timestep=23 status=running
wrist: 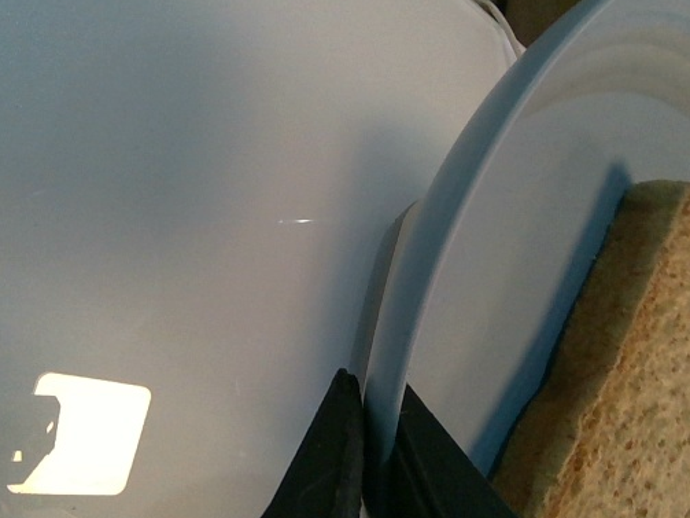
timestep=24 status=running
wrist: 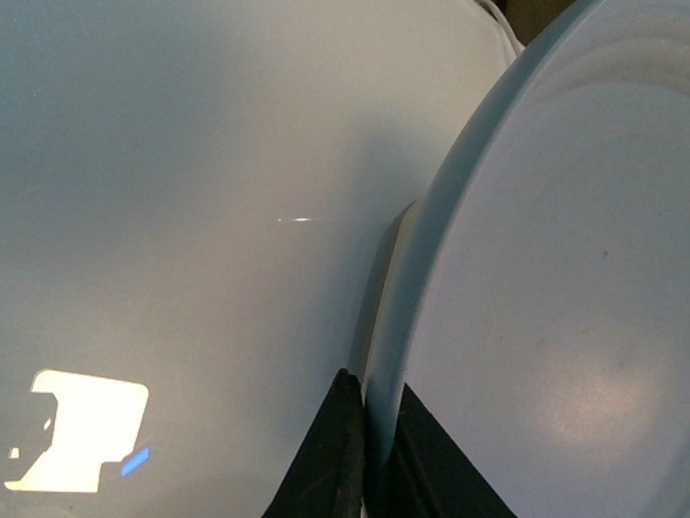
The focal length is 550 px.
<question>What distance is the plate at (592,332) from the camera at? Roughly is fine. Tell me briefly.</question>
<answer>That's 0.15 metres.</answer>
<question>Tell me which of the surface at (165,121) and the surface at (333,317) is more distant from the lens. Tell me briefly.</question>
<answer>The farther one is the surface at (333,317).</answer>
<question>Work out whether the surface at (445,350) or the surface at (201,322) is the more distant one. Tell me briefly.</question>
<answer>The surface at (201,322) lies farther out.</answer>
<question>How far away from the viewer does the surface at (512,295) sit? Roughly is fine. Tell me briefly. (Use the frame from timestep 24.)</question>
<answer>The surface at (512,295) sits about 0.13 metres away.</answer>
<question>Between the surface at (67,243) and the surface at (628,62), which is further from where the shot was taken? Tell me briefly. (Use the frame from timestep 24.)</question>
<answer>The surface at (67,243) is the more distant one.</answer>
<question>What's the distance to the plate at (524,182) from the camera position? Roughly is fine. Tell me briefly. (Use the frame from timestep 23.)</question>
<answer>The depth is 0.13 metres.</answer>
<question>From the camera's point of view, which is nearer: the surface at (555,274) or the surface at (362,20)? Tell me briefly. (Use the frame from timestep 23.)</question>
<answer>Pretty sure it's the surface at (555,274).</answer>
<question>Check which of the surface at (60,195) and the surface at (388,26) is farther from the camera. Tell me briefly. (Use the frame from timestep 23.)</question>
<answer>The surface at (388,26) is farther.</answer>
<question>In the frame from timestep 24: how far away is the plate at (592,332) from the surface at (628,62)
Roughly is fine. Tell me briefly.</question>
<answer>Somewhere around 0.07 metres.</answer>
